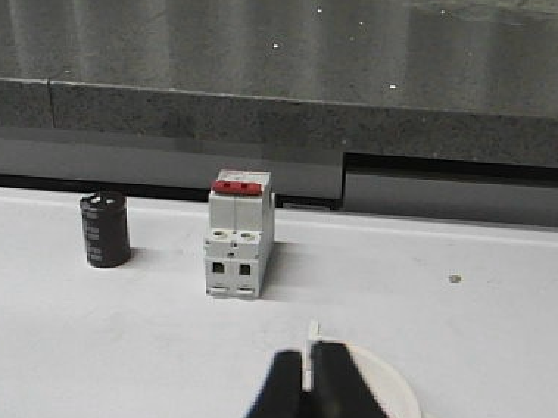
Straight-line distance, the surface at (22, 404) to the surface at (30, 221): 21.3cm.
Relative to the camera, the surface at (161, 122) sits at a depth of 57.9cm.
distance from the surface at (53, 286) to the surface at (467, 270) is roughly 28.8cm
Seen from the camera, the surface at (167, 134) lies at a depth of 58.4cm.
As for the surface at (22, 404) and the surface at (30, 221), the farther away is the surface at (30, 221).
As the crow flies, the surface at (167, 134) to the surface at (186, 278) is 13.6cm.
